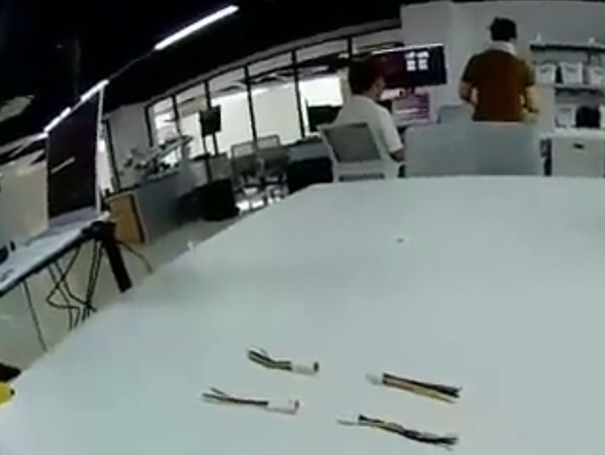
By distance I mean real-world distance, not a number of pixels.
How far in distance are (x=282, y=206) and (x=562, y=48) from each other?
493.3cm

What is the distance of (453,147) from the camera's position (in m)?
1.282

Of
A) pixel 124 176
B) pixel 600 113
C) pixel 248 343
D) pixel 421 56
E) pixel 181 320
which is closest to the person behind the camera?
pixel 248 343

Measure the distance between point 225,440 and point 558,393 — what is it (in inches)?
10.66

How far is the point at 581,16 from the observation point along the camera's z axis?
386.9cm

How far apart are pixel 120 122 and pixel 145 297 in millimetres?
6501

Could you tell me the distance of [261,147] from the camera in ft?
19.143

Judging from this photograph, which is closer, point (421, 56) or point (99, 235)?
point (99, 235)

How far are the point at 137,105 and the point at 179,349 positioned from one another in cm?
720.0

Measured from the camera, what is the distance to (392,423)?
0.265m

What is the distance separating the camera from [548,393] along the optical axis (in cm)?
24.6

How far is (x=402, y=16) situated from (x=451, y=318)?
593.9 cm

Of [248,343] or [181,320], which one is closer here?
[248,343]

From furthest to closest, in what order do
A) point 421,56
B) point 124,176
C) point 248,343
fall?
point 124,176, point 421,56, point 248,343

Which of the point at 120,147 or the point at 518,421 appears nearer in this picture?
the point at 518,421

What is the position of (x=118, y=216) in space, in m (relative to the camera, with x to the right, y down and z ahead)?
(-2.419, -0.257, 4.911)

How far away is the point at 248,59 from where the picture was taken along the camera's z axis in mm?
6163

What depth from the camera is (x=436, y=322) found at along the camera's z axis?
1.266ft

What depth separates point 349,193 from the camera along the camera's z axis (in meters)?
1.154

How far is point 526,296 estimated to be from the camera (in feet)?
1.294

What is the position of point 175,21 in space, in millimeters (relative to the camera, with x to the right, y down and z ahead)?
(-1765, -2655, 4542)

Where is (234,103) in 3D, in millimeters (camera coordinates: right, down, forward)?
(-1166, -2009, 6309)

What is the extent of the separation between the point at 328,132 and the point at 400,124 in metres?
0.994
